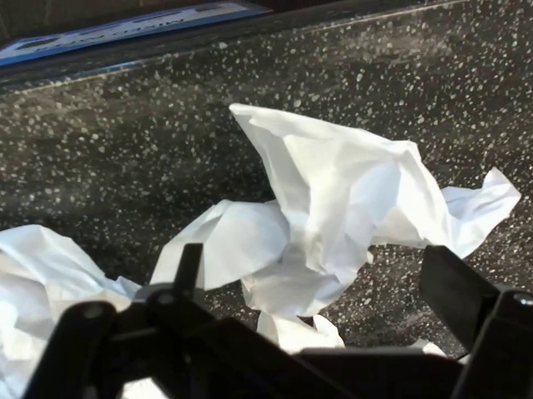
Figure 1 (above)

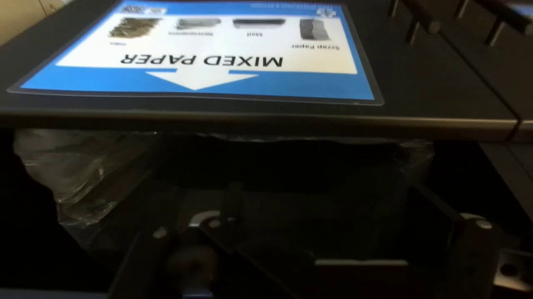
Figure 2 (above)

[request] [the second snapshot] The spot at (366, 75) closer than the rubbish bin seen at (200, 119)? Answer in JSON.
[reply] {"answer": false}
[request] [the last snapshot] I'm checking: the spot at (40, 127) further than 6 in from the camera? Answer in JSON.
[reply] {"answer": true}
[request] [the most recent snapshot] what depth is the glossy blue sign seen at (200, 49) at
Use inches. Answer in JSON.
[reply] {"answer_in": 11.7}
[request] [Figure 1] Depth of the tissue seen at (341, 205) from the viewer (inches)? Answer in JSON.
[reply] {"answer_in": 6.5}
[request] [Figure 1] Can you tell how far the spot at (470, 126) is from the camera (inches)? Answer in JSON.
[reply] {"answer_in": 8.5}
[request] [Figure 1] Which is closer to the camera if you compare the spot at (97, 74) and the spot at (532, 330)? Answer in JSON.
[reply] {"answer": "spot at (532, 330)"}
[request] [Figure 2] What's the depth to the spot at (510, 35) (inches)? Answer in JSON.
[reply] {"answer_in": 12.7}
